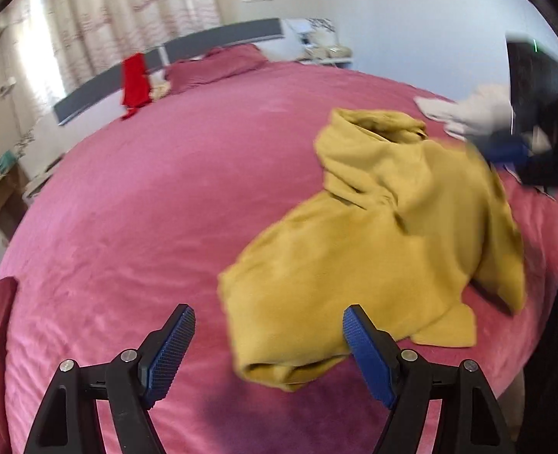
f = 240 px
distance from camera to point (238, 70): 1284 mm
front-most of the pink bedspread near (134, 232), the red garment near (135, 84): The pink bedspread
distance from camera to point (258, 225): 254 mm
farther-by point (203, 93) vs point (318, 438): 843 mm
